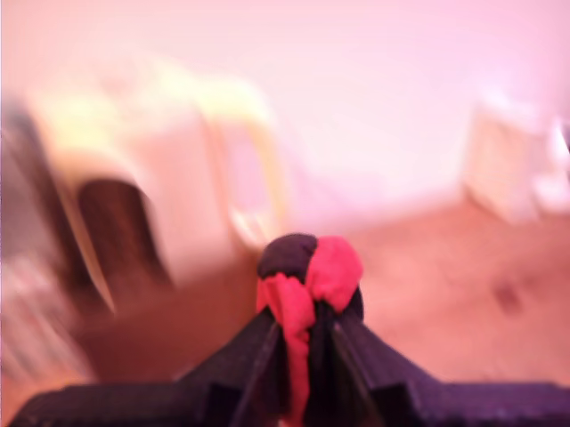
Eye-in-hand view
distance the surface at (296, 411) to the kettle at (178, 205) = 12in
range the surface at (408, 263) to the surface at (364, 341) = 22in
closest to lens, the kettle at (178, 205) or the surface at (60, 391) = the surface at (60, 391)
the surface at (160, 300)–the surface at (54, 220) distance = 5in
